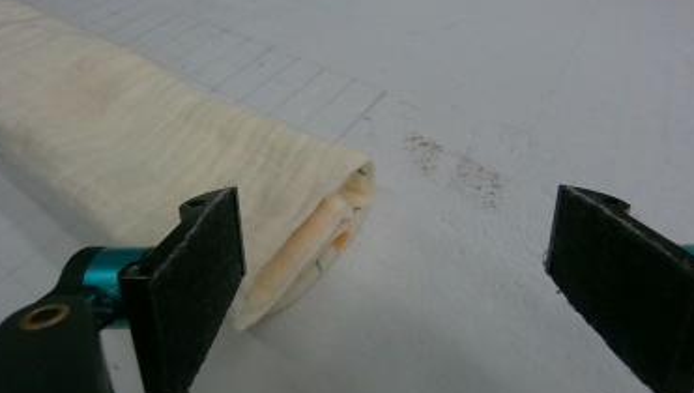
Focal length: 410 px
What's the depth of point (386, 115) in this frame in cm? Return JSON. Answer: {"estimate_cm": 20.2}
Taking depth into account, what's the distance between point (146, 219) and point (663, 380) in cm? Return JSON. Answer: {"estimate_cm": 14.1}
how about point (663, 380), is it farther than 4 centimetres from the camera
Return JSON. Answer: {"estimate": true}
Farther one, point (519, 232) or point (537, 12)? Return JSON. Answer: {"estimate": "point (537, 12)"}
